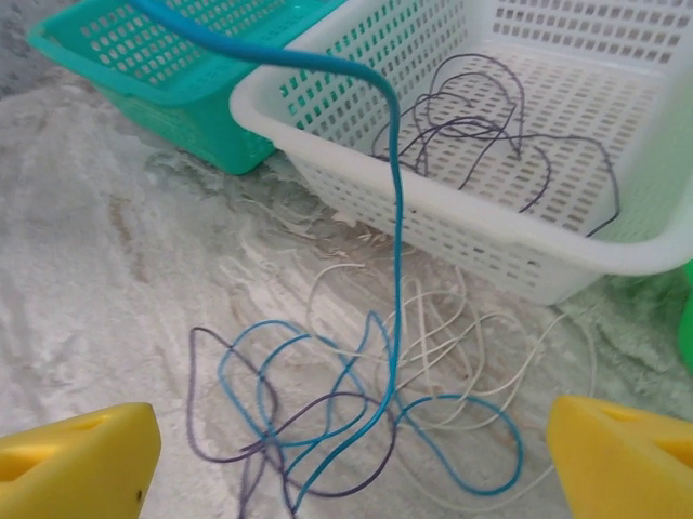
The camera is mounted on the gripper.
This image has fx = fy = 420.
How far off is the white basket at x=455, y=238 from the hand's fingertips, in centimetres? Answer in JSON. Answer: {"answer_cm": 16.7}
